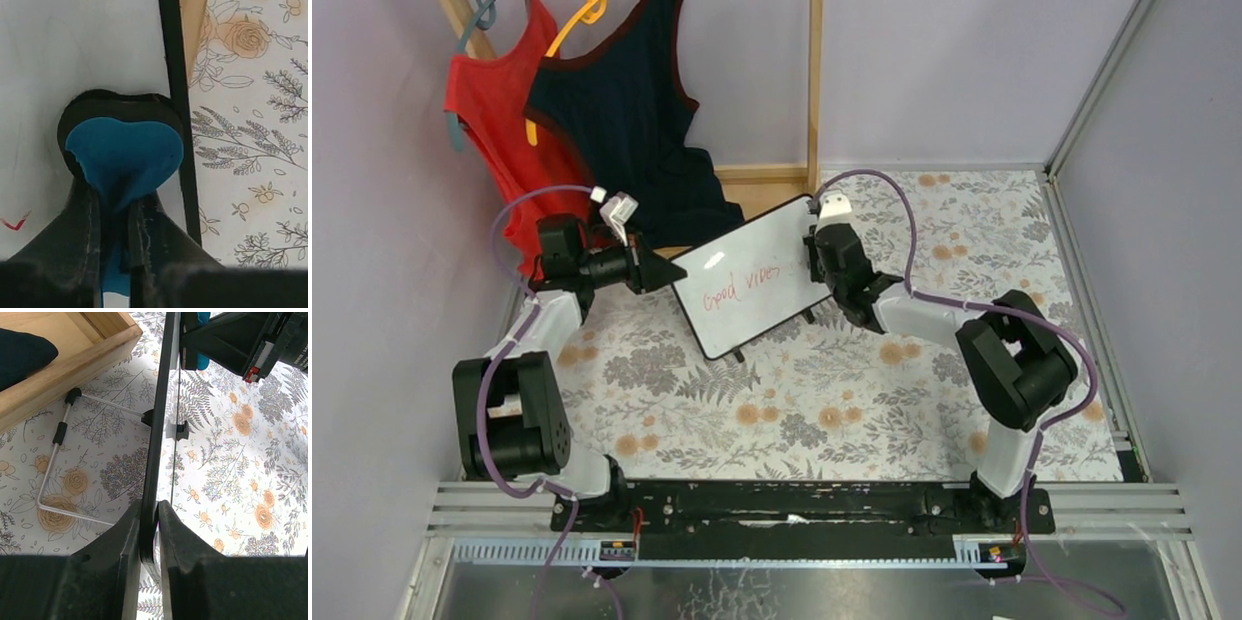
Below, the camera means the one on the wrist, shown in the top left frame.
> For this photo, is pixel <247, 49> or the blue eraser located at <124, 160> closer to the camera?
The blue eraser located at <124, 160> is closer to the camera.
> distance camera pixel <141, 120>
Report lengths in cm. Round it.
Its depth is about 12 centimeters.
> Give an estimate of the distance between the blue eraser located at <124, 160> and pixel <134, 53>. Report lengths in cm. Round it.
About 3 centimeters apart.
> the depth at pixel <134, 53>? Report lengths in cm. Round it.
12 centimeters.
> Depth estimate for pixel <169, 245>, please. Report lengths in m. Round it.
Close to 0.09 meters.
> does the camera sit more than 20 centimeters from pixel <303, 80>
Yes
